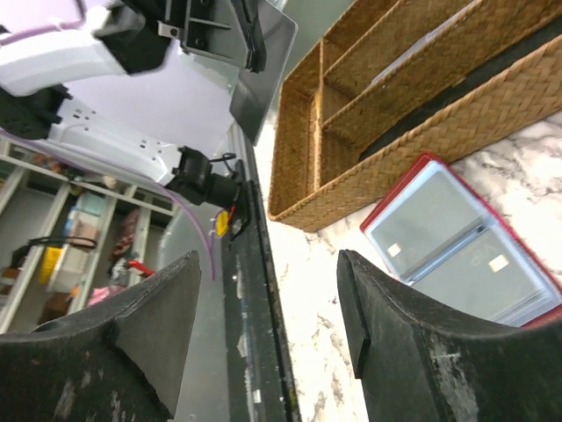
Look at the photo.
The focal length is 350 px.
Laterally, the wicker basket at 320,185 lies away from the gripper tips by 5 cm right.
The approach depth from the fingertips to the wicker basket at 320,185 is about 18 cm.
